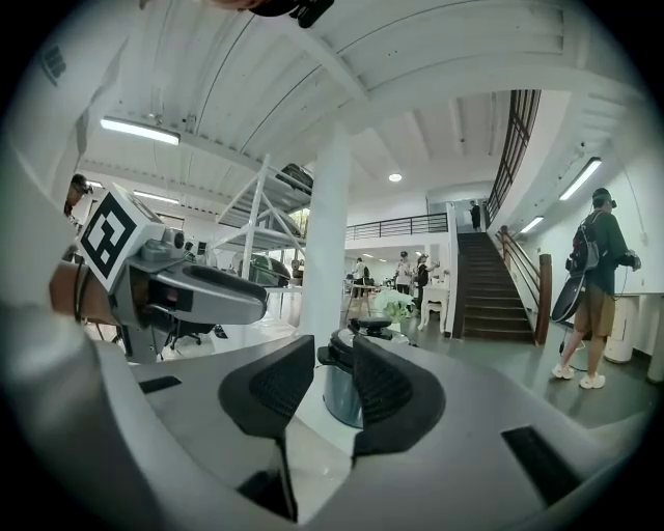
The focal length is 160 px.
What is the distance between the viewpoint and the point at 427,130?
13.989ft

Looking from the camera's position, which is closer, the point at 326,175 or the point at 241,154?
the point at 326,175

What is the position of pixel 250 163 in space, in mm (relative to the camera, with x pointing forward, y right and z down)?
(2161, -1362, -1584)

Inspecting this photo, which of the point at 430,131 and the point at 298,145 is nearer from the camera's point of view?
the point at 298,145

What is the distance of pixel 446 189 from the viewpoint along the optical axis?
5.883 meters

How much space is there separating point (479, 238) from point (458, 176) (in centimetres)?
291.4

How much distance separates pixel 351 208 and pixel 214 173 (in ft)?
22.989

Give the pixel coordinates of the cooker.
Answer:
(339, 399)

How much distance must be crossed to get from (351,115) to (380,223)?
21.506 feet

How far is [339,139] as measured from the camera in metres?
1.303

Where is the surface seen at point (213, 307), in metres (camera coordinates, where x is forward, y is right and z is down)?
(0.103, -0.095, 0.038)

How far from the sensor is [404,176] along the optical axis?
6.706 metres

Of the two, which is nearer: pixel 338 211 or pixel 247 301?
pixel 247 301

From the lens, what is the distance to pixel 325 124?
4.559 ft

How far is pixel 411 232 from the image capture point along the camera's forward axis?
21.538 feet

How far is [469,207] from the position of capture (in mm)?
5628

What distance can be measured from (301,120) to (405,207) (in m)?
6.708

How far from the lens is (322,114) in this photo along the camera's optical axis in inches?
55.72
